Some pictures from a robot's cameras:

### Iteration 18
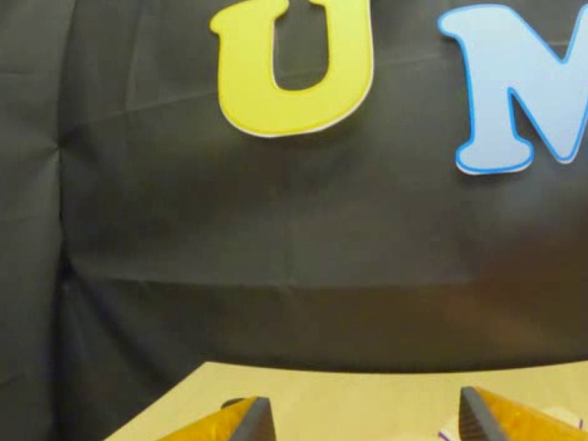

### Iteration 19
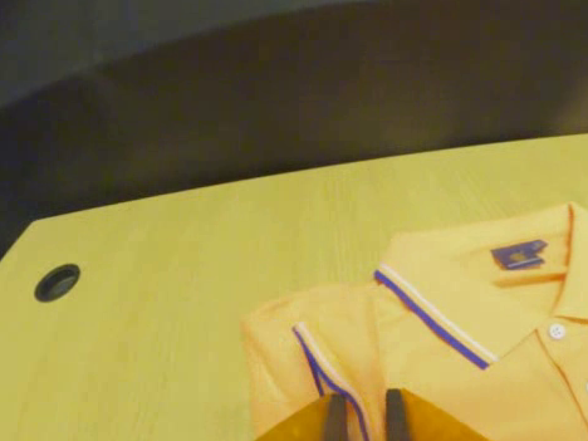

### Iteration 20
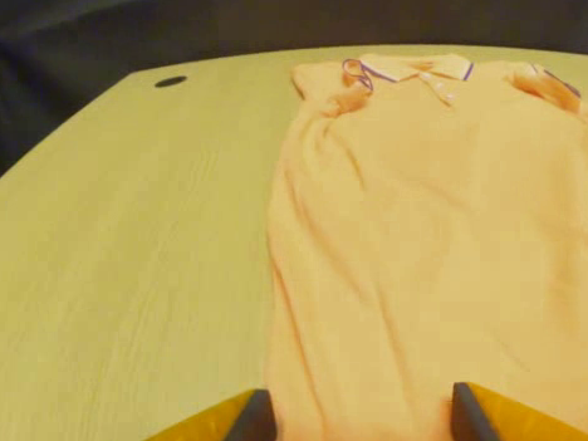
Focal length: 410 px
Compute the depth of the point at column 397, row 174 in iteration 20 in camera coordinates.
The camera is 0.305 meters from the point at column 397, row 174 in iteration 20.
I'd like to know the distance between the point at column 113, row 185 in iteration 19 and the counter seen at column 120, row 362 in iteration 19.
My estimate is 0.290 meters.
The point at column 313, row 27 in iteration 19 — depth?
The depth is 0.332 meters.
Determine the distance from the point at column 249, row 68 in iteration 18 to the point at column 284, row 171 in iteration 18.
Around 0.250 meters, point to point.
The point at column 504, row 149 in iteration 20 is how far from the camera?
Approximately 0.319 meters.
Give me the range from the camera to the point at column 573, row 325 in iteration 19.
Somewhere near 0.170 meters.
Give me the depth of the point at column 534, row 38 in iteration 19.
About 0.310 meters from the camera.
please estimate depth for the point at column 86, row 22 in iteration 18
About 0.951 meters from the camera.
